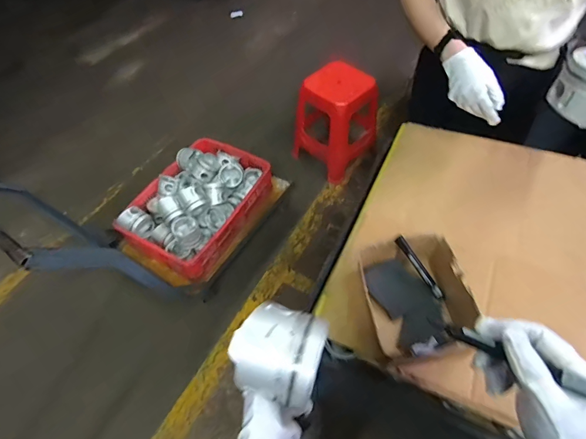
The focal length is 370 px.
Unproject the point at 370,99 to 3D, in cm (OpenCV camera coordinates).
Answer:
(37.1, -57.7, 176.2)

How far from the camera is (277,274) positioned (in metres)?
1.633

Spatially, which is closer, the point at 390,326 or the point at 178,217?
the point at 390,326

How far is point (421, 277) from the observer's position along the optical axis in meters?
0.664

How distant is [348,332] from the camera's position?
2.141 feet

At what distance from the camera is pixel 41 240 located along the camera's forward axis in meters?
1.794

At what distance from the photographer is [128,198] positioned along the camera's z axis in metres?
1.908

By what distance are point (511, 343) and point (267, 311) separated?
248 millimetres

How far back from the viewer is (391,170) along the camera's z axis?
891mm

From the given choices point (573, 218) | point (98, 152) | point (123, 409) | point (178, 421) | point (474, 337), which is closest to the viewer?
point (474, 337)

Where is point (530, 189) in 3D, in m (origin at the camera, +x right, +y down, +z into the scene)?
(0.522, -0.065, 0.806)

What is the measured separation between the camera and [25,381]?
4.728ft

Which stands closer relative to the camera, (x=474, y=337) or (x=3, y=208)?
(x=474, y=337)

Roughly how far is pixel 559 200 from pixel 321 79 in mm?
1148

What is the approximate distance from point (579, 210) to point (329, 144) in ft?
3.809

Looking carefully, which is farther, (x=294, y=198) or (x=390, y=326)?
(x=294, y=198)

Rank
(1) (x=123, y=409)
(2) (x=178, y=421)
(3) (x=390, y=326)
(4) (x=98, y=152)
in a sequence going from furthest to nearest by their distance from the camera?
1. (4) (x=98, y=152)
2. (1) (x=123, y=409)
3. (2) (x=178, y=421)
4. (3) (x=390, y=326)

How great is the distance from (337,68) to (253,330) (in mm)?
1550

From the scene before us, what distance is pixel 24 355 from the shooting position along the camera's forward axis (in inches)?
55.75

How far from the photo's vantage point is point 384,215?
0.812 m

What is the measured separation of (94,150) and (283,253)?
1480 millimetres

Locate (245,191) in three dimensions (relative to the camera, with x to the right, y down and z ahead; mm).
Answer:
(-204, -122, 1566)

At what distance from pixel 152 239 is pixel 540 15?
1.384 m
